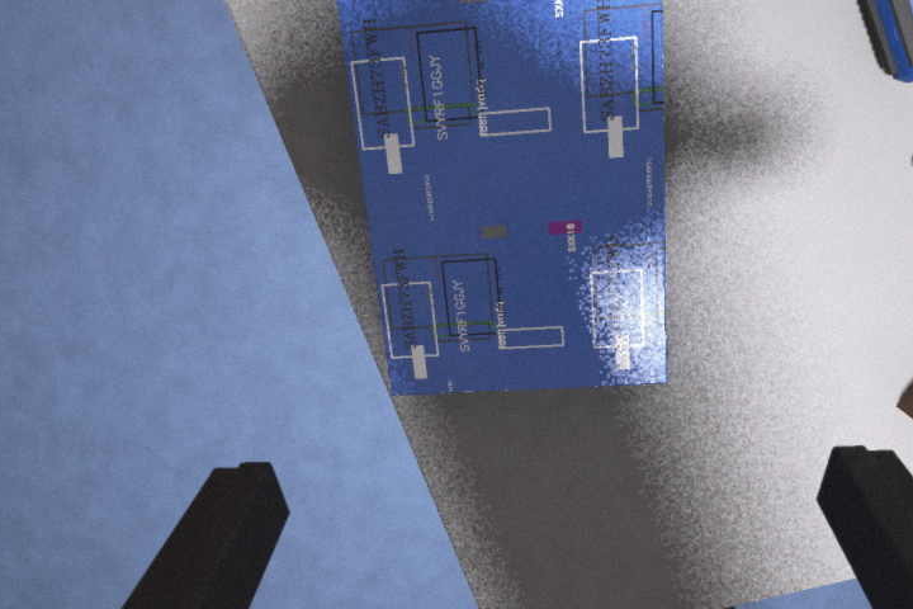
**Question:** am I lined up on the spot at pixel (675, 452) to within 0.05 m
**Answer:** no

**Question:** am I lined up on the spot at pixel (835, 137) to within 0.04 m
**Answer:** no

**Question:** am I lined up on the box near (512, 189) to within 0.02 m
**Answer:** yes

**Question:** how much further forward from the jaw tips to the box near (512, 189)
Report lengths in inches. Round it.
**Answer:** 5

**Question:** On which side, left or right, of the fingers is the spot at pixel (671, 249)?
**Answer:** right

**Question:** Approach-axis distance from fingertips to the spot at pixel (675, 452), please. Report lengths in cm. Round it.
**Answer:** 11

